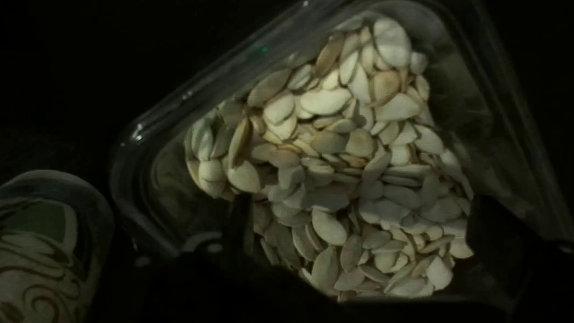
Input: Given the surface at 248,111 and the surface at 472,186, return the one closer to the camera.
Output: I'd say the surface at 248,111.
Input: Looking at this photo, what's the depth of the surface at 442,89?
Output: Somewhere near 16.2cm.
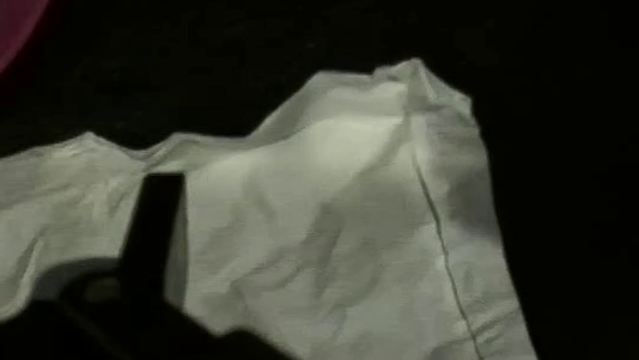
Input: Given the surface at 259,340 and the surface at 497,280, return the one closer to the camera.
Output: I'd say the surface at 259,340.
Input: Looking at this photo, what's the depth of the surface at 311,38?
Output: Somewhere near 25.2cm.
